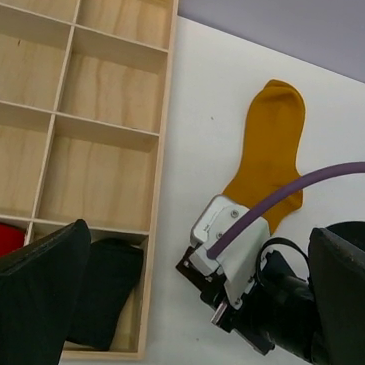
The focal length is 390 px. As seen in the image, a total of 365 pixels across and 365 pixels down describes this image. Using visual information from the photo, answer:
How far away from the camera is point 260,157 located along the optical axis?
1.655 ft

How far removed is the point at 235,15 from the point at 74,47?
0.733 ft

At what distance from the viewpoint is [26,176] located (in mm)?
411

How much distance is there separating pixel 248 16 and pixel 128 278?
385mm

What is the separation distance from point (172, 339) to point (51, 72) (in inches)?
12.70

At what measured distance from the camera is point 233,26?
55.3cm

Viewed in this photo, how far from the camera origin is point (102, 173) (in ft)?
1.434

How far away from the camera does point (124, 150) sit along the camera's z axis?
0.452 meters

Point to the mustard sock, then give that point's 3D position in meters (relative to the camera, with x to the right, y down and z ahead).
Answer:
(270, 149), at (0.117, -0.044, 0.513)

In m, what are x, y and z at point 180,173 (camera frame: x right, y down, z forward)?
(-0.002, -0.011, 0.470)

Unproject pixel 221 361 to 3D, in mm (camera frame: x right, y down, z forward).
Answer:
(42, 193, 415)

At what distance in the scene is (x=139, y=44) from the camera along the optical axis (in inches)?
17.73

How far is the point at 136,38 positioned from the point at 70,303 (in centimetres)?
43.2

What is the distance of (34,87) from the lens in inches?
17.43

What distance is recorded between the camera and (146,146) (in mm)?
445

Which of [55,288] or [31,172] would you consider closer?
[55,288]

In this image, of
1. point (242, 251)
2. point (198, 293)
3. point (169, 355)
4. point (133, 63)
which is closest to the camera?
point (242, 251)
